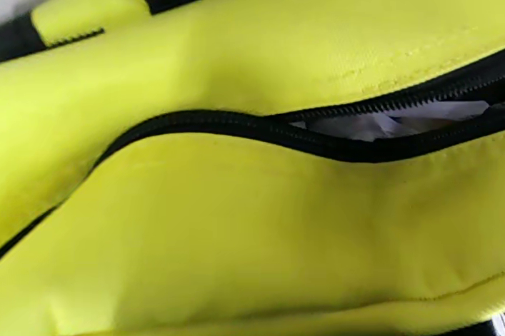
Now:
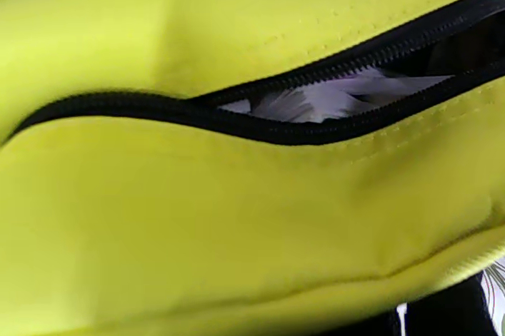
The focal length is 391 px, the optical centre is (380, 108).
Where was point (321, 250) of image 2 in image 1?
[393, 267]
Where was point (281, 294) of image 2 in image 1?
[362, 304]
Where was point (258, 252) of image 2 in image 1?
[343, 266]
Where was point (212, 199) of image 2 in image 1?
[304, 216]
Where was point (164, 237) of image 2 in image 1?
[266, 247]
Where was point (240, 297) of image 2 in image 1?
[329, 303]
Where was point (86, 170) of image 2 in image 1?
[202, 184]
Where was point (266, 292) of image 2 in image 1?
[350, 301]
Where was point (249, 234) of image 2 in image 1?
[334, 249]
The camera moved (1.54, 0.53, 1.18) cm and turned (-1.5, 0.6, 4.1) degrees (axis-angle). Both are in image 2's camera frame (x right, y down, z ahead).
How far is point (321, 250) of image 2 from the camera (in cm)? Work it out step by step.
In image 1: (393, 267)
Lens distortion: small
Corrected for the turn = (393, 267) rotated by (1.5, -0.6, -4.1) degrees = (400, 254)
Disparity in x = 400 − 321 = 79 px
Pixels from centre = 400 − 380 = 20 px
Depth = (focal length × move right − pixels from centre × move ahead) ÷ disparity = (391 × 1.54 − 20 × 1.18) ÷ 79 = (602.14 − 23.6) ÷ 79 = 578.54 ÷ 79 = 7.3 cm
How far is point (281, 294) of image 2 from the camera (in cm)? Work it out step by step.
In image 1: (362, 304)
Lens distortion: small
Corrected for the turn = (362, 304) rotated by (1.5, -0.6, -4.1) degrees = (372, 292)
Disparity in x = 372 − 281 = 91 px
Pixels from centre = 372 − 380 = -8 px
Depth = (focal length × move right − pixels from centre × move ahead) ÷ disparity = (391 × 1.54 − (-8) × 1.18) ÷ 91 = (602.14 − (-9.44)) ÷ 91 = 611.58 ÷ 91 = 6.7 cm
